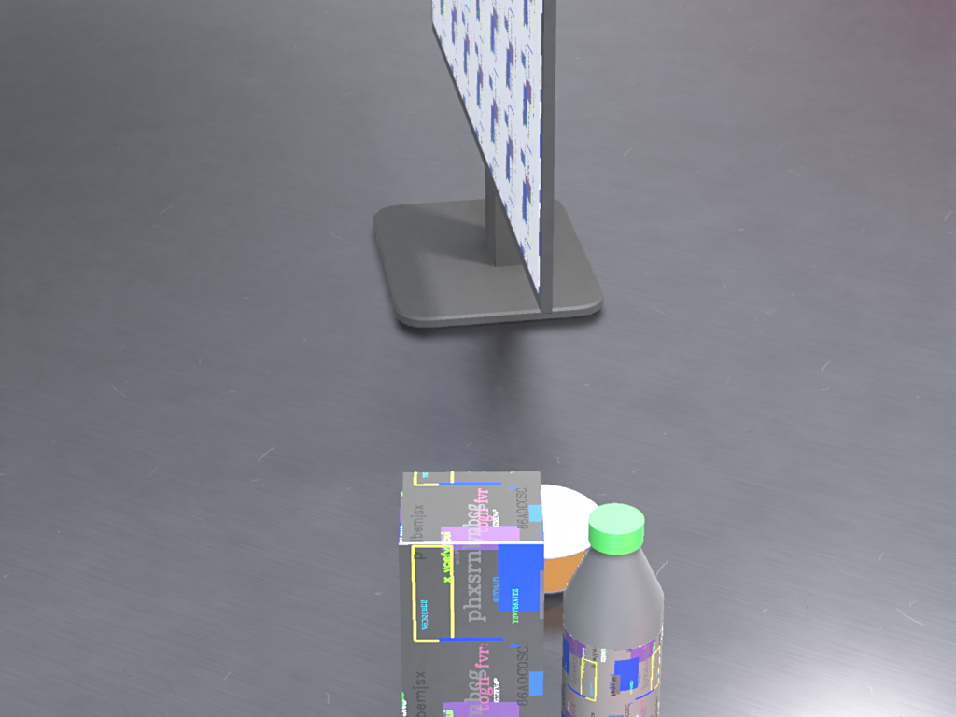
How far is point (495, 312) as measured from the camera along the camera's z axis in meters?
1.681

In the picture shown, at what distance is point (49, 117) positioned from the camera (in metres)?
2.070

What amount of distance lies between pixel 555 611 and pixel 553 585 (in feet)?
0.059

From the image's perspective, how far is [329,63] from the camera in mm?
2195

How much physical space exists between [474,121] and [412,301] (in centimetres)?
16.1

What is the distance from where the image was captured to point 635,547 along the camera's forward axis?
113.1 centimetres

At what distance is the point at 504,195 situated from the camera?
63.11 inches

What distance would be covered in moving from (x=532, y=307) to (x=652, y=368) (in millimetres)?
122

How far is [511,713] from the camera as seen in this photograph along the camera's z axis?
1105 mm

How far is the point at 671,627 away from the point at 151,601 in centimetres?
33.2

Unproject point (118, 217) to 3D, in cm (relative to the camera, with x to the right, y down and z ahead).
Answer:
(-31.7, -12.4, 186.4)

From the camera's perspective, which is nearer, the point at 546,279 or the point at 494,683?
the point at 494,683

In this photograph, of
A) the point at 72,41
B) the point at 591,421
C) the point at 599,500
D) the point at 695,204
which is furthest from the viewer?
the point at 72,41

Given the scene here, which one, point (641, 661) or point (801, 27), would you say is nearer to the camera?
point (641, 661)

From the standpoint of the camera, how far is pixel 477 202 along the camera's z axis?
1.866 metres

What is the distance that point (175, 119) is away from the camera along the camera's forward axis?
81.25 inches

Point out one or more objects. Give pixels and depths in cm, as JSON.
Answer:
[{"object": "bottle", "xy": [612, 623], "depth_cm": 113.6}]

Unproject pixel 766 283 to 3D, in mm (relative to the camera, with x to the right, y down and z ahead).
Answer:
(239, -62, 1746)
